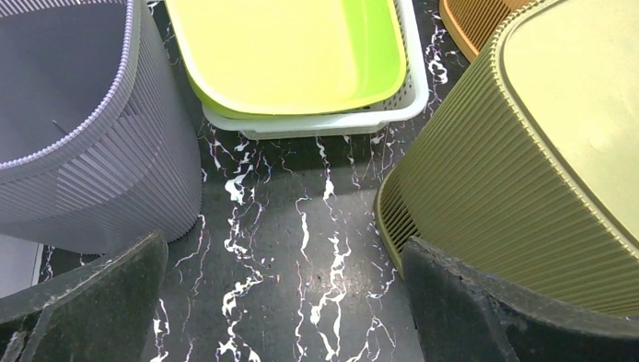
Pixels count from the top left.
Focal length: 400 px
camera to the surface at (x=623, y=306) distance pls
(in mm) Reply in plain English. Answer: The surface at (x=623, y=306) sits about 242 millimetres away.
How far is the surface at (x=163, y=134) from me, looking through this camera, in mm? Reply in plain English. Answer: I'd estimate 343 millimetres.
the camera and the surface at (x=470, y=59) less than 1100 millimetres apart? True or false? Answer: true
